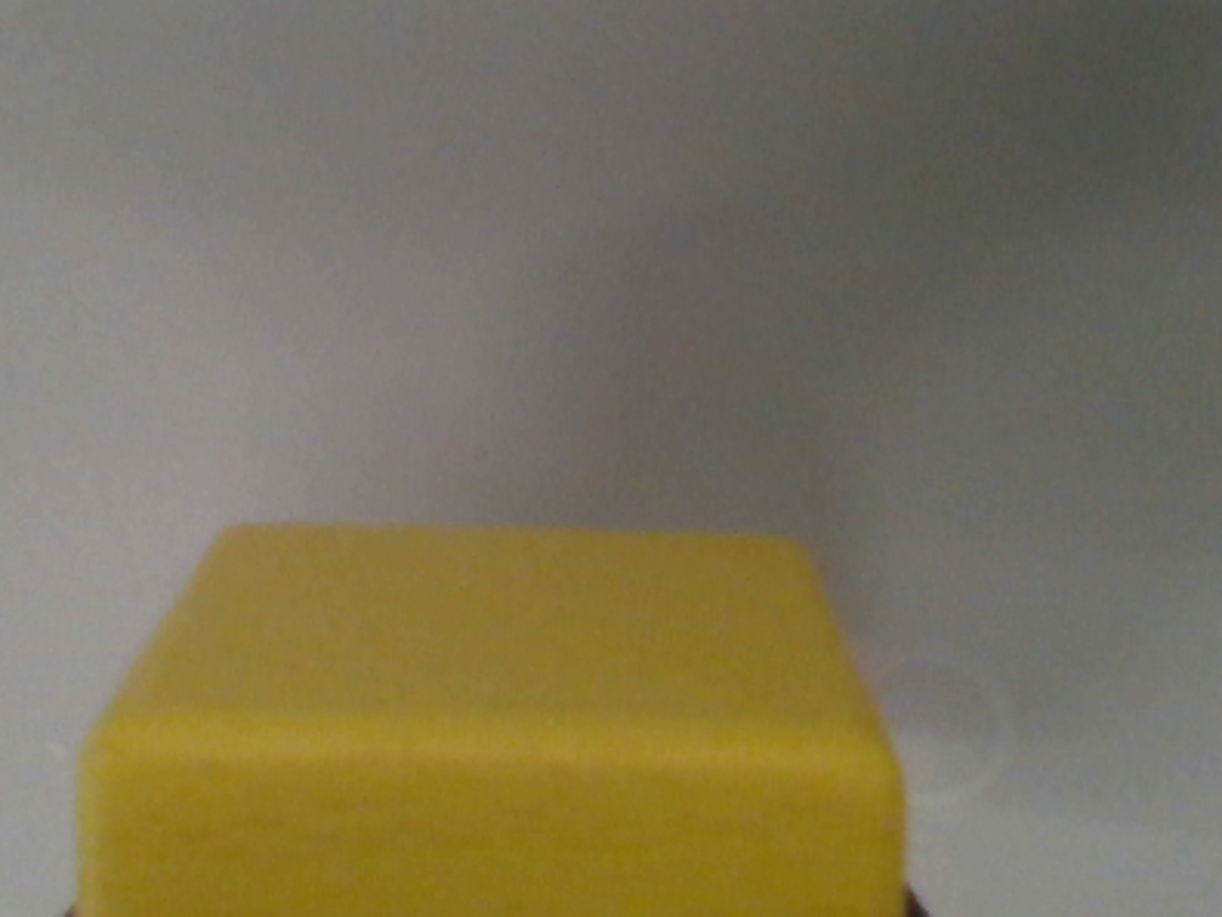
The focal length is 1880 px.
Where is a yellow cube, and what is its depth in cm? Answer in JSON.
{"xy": [489, 785], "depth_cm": 9.6}
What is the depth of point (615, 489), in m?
0.17
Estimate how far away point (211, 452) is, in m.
0.17
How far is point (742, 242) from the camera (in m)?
0.16
